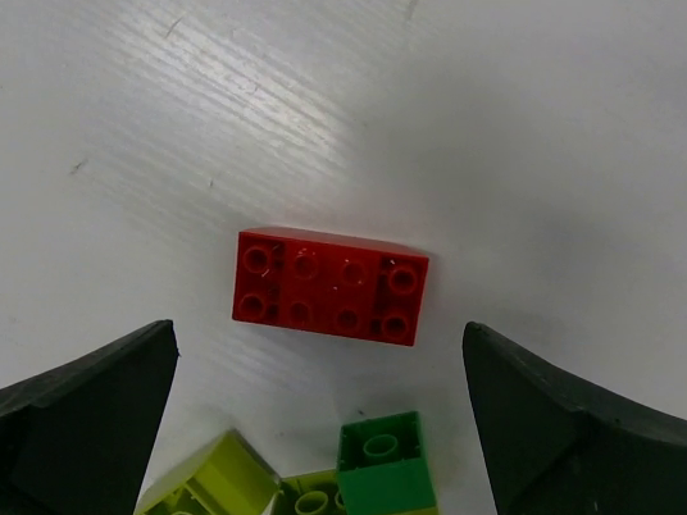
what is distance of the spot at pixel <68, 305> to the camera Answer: 7.6 inches
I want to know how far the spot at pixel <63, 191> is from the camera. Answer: 7.2 inches
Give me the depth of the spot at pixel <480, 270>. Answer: 7.2 inches
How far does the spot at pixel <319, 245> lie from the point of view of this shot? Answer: 6.5 inches
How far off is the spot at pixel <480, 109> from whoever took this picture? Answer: 6.7 inches
